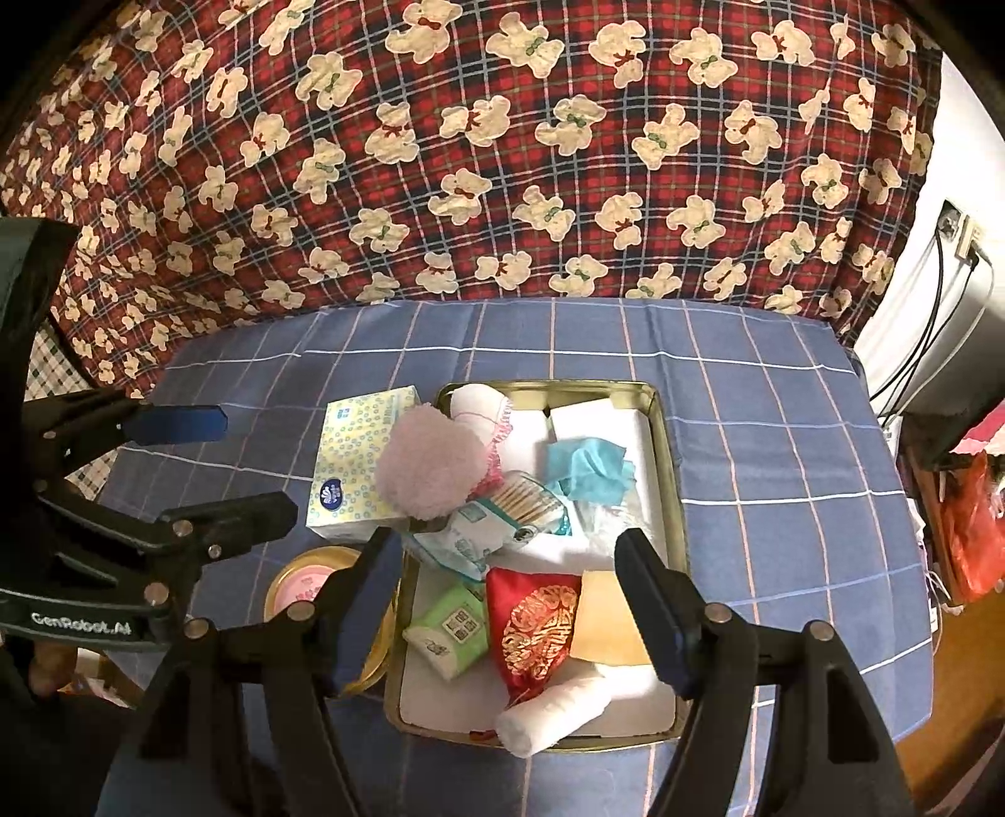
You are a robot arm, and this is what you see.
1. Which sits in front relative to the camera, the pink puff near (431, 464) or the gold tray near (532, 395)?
the pink puff
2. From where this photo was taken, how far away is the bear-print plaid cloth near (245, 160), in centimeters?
28.7 cm
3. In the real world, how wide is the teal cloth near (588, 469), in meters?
0.048 m
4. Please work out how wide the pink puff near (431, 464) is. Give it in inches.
2.7 in
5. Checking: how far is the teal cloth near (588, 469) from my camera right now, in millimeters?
283 mm
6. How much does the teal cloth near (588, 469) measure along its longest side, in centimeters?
6.8 cm
